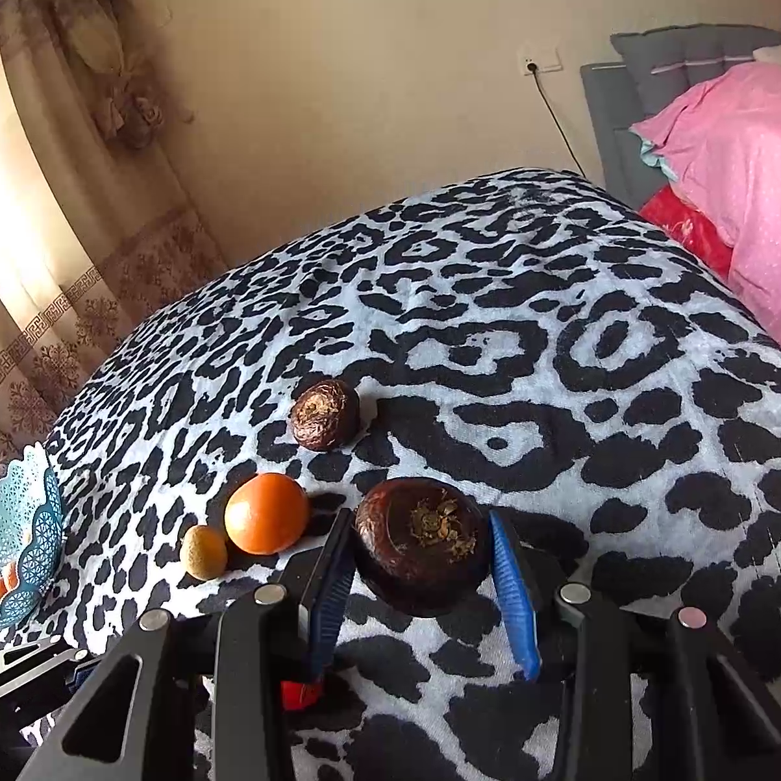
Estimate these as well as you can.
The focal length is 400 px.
What's the dark fruit at column 424, row 548's width, in centimeters? Answer: 3.9 centimetres
